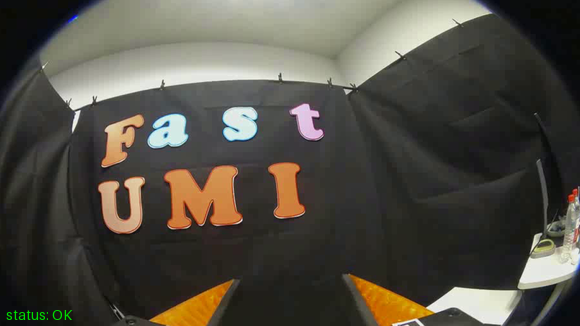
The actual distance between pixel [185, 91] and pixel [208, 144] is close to sixty centimetres.
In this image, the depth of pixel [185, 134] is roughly one hundred thirteen centimetres.
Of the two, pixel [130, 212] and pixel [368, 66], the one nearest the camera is pixel [130, 212].
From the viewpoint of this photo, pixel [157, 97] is one hundred twenty-four centimetres away.
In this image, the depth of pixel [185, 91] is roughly one hundred thirty-two centimetres.
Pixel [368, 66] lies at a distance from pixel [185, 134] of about two hundred forty-one centimetres.
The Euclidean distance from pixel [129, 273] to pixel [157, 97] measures one hundred thirty-three centimetres.
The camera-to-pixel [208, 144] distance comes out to one hundred fourteen centimetres.
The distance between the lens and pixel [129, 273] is seventy-two centimetres.
